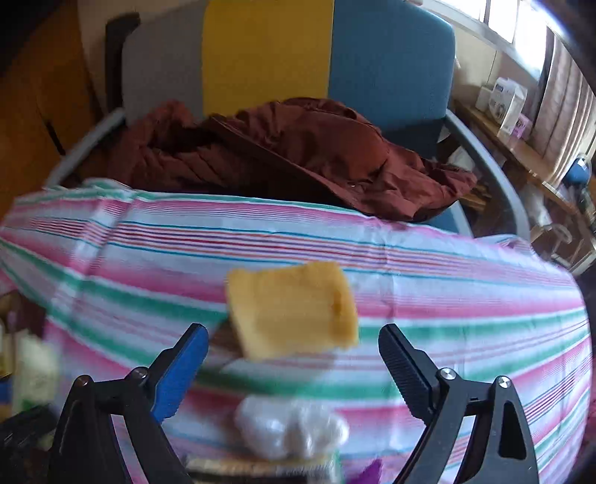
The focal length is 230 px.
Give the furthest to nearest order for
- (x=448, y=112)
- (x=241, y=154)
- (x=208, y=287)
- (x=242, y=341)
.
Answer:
(x=448, y=112) → (x=241, y=154) → (x=208, y=287) → (x=242, y=341)

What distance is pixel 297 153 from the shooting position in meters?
0.275

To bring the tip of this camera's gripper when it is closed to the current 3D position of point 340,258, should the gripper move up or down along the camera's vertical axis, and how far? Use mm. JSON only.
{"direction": "up", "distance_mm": 38}

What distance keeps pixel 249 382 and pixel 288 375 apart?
0.028 metres

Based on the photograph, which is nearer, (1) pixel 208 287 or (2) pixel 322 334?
(2) pixel 322 334

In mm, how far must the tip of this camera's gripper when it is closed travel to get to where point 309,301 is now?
16

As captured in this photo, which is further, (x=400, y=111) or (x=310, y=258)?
(x=400, y=111)

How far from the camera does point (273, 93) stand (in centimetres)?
52.9

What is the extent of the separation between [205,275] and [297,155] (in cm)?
19.3

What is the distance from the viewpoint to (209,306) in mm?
169

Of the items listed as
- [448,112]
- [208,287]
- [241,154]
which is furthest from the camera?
[448,112]

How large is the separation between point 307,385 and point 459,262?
0.194 m

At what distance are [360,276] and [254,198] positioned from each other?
0.139 meters

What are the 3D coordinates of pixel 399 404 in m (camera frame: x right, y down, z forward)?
(0.080, 0.108, 0.133)

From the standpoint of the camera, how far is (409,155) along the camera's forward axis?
1.157 ft

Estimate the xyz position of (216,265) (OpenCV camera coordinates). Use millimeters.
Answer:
(-65, 4, 188)

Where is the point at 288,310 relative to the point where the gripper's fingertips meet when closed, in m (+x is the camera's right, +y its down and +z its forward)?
(-0.003, -0.009, -0.005)

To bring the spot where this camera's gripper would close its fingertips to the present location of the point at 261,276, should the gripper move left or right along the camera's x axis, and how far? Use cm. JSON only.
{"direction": "left", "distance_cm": 1.9}

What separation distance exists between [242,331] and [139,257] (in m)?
0.151

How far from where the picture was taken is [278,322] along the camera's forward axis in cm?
12.0

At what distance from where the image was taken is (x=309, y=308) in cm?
12.8

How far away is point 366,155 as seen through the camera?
278mm

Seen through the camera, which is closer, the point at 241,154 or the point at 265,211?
the point at 265,211

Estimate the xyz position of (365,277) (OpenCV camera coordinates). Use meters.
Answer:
(0.062, 0.015, 0.186)

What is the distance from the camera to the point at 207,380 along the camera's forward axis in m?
0.141

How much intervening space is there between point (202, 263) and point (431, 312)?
0.205m

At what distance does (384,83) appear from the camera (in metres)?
0.457
